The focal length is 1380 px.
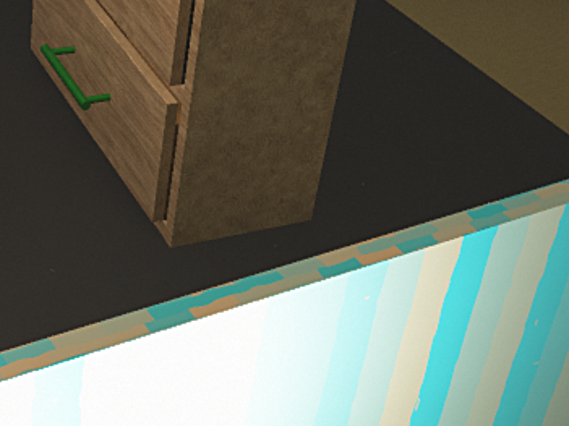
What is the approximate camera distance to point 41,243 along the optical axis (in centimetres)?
135.3

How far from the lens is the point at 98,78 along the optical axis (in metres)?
1.445

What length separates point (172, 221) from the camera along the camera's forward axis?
4.477 feet

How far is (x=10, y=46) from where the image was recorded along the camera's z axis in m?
1.651

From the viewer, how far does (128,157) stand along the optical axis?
1407 millimetres

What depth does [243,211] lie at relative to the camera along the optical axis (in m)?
1.401
